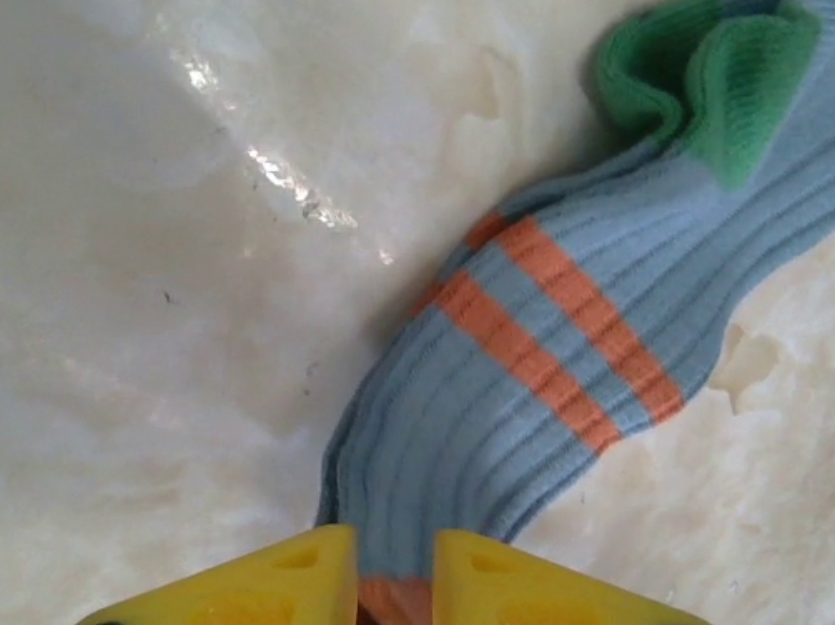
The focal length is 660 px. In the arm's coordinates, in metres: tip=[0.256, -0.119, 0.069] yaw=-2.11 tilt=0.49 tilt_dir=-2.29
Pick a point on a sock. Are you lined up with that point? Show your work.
Sock: at (770, 95)
Going straight down, the gripper lands at: (270, 357)
Offset right in the image ≈ 0.105 m
Offset up in the image ≈ 0.049 m
Image right, in the arm's axes = (cos(yaw), sin(yaw)) = (cos(-2.11), sin(-2.11)) = (-0.513, -0.858)
Image up, in the arm's axes = (-sin(yaw), cos(yaw)) = (0.858, -0.513)
Move = offset right × image right + offset up × image up = 0.105 × (-0.513, -0.858) + 0.049 × (0.858, -0.513) = (-0.012, -0.115) m
Target = tip + move = (0.256, -0.119) + (-0.012, -0.115) = (0.244, -0.234) m
Distance to move = √((-0.012)² + (-0.115)²) = 0.116 m
Lined up (within 0.02 m)? 0.116 ≥ 0.02, so no
